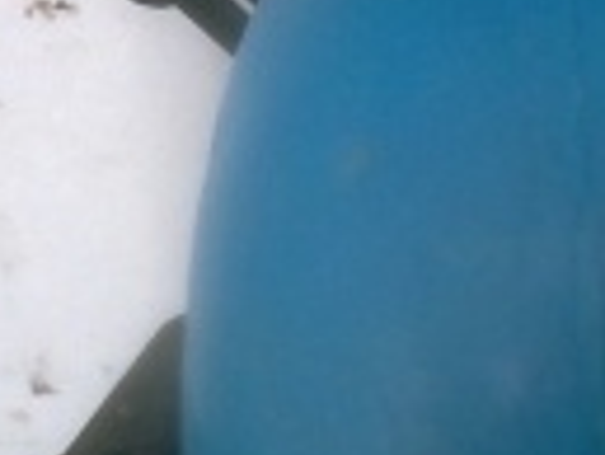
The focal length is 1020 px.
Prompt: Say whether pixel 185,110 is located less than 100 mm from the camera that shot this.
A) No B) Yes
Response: A

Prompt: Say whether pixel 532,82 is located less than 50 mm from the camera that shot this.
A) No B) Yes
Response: A

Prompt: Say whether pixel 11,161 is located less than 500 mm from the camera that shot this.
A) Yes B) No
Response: A

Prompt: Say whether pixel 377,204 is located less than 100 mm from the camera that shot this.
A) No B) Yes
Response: B

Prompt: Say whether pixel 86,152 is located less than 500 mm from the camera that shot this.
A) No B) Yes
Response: B

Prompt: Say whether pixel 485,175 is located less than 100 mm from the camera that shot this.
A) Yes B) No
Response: A

